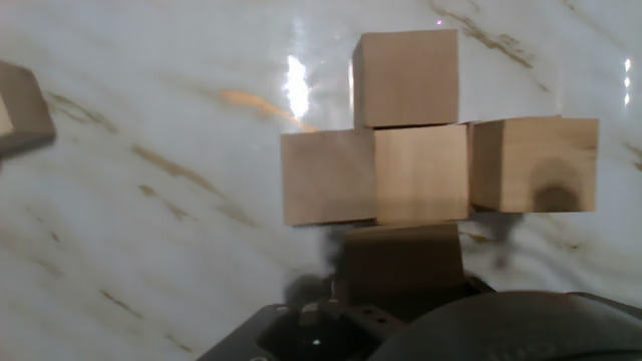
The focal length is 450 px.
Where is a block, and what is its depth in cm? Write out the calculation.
Location: (404, 61)
Endpoints: (404, 32), (407, 125)
Apparent size = sqrt((407 - 404)**2 + (125 - 32)**2) = 93 px
Actual size ~ 5.6 cm
Distance = focal length * actual size / apparent size = 450 * 5.6 / 93 = 27.1 cm
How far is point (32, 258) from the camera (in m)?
0.337
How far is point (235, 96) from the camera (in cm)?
33.6
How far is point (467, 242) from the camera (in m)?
0.348
